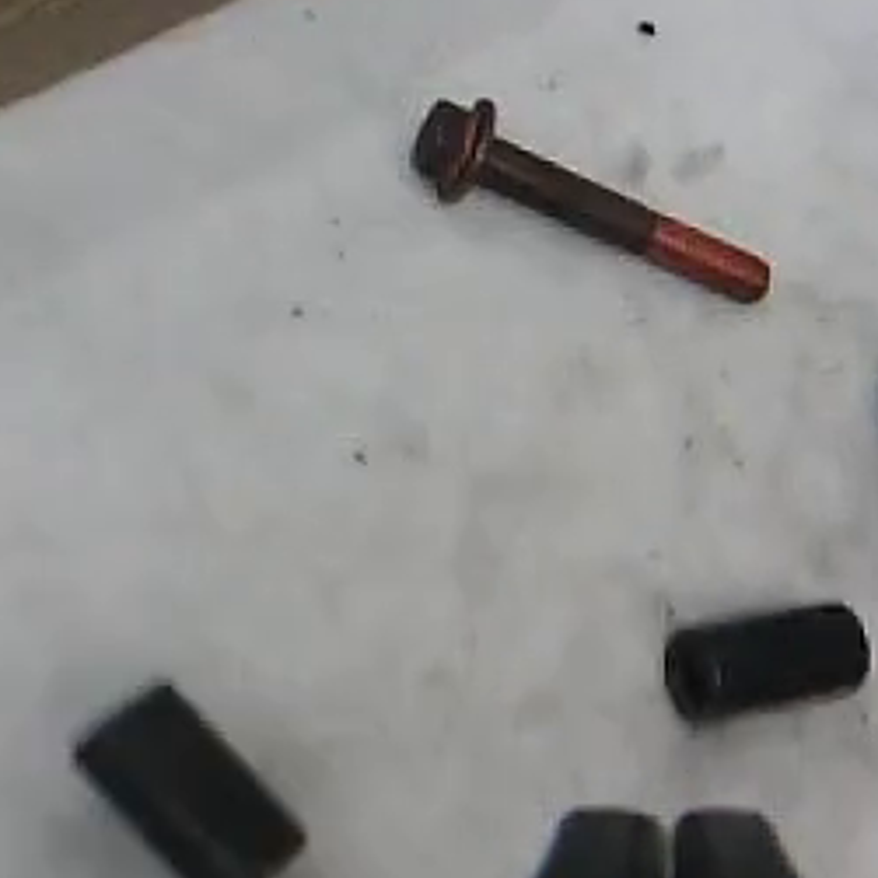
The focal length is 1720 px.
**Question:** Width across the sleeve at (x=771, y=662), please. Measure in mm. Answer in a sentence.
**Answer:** Side to side, the width of the sleeve at (x=771, y=662) is about 17 mm.

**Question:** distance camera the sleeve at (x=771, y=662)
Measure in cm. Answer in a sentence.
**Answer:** In camera coordinates, the sleeve at (x=771, y=662) has a depth of 30 cm.

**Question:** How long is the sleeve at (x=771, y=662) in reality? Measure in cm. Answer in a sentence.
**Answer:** The actual length of the sleeve at (x=771, y=662) is close to 4 cm.

